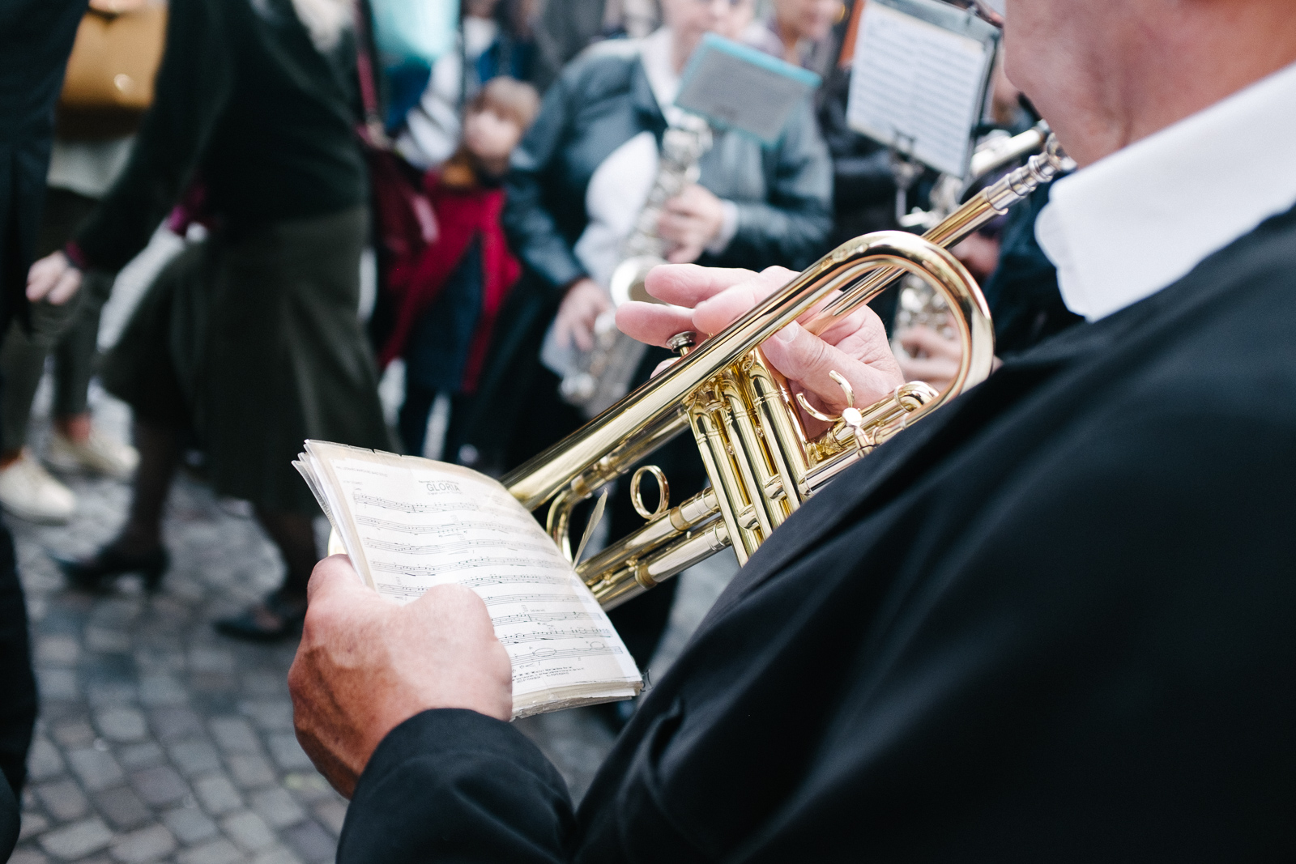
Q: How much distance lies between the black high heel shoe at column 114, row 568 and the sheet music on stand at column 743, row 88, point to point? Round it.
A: about 148 centimetres
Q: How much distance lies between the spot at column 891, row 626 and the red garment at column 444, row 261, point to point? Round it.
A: about 213 centimetres
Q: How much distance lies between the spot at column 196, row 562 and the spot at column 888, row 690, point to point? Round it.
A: about 205 centimetres
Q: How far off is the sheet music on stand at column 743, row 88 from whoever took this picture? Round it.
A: about 246 centimetres
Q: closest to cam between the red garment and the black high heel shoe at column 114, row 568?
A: the black high heel shoe
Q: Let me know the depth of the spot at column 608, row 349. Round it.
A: about 265 centimetres
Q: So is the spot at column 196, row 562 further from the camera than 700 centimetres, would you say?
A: no
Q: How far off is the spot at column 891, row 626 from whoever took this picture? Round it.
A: about 120 centimetres
